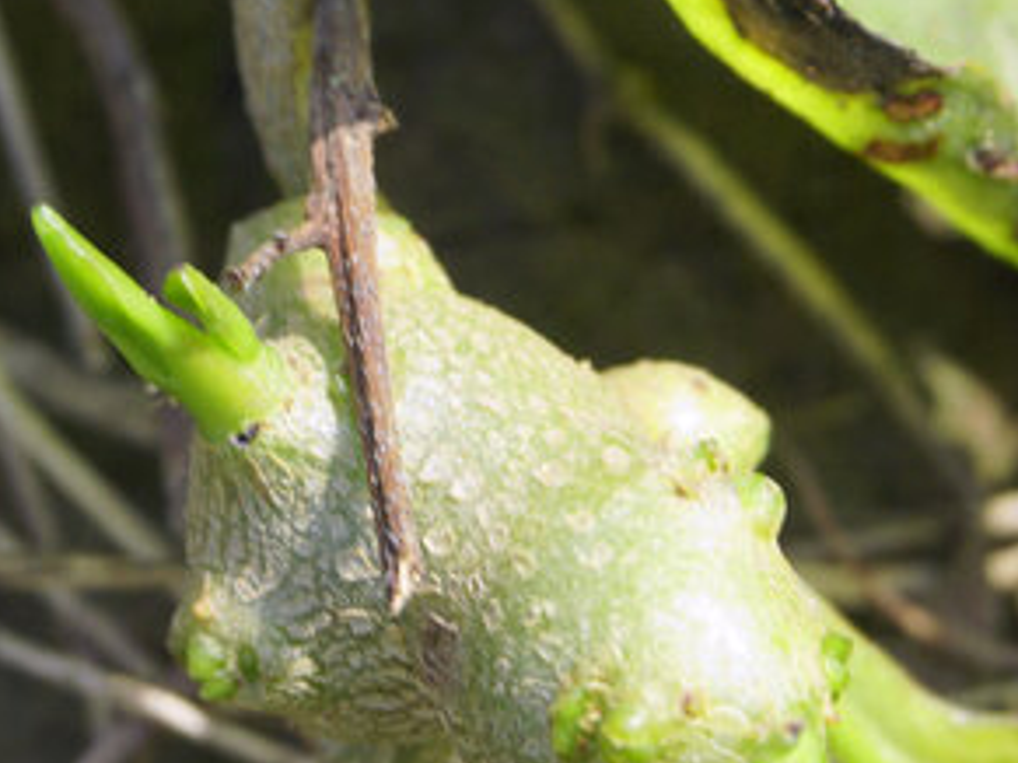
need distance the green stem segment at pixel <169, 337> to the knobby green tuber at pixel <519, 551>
~2.6 centimetres

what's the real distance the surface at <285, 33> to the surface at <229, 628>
They're about 4.9 centimetres apart.

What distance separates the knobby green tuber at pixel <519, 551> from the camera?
14.6 centimetres.

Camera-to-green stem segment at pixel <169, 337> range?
Roughly 14.5 centimetres.

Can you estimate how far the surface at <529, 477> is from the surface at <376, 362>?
Looks like 1.3 centimetres.

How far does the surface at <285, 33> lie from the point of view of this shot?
Roughly 17.5 centimetres.

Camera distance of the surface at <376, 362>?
15.0 centimetres, roughly.

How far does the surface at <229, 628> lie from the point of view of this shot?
About 15.1 centimetres.

